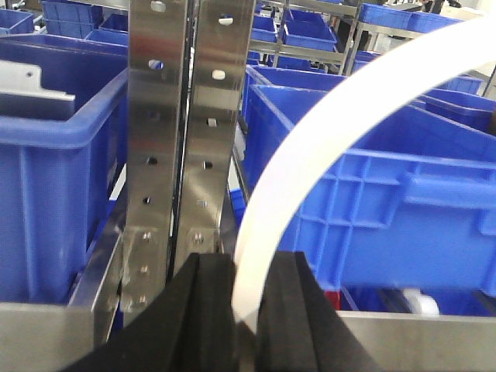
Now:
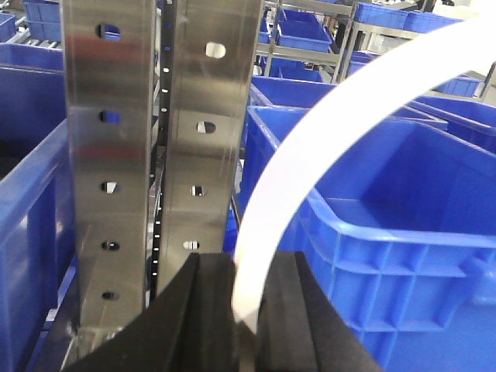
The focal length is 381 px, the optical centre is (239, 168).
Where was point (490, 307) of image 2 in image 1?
[422, 212]
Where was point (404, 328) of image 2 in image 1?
[357, 223]
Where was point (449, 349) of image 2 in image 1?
[394, 245]
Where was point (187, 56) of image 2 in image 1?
[206, 23]
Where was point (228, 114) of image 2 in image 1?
[233, 65]
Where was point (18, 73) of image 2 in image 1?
[63, 53]
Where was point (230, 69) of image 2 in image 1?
[235, 33]
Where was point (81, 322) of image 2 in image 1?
[126, 223]
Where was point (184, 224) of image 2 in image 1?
[201, 148]
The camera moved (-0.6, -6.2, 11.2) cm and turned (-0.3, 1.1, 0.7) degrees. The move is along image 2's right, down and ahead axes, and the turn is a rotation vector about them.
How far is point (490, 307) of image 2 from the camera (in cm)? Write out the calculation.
Match in image 1: (422, 212)
Lens distortion: small
Without the rotation = (422, 212) rotated by (0.3, -1.1, -0.7) degrees = (413, 207)
Shift in y = 207 - 307 = -100 px
Pixels from centre = 207 - 168 = 39 px
Depth = (focal length * move down - pixels from centre * move ahead) / shift = (381 * (-6.2) - 39 * 11.2) / (-100) = (-2362.2 - 436.8) / (-100) = -2799 / (-100) = 28.0 cm
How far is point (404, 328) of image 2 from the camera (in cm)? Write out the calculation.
Match in image 1: (357, 223)
Lens distortion: small
Without the rotation = (357, 223) rotated by (0.3, -1.1, -0.7) degrees = (350, 219)
Shift in y = 219 - 328 = -109 px
Pixels from centre = 219 - 168 = 51 px
Depth = (focal length * move down - pixels from centre * move ahead) / shift = (381 * (-6.2) - 51 * 11.2) / (-109) = (-2362.2 - 571.2) / (-109) = -2933.4 / (-109) = 26.9 cm
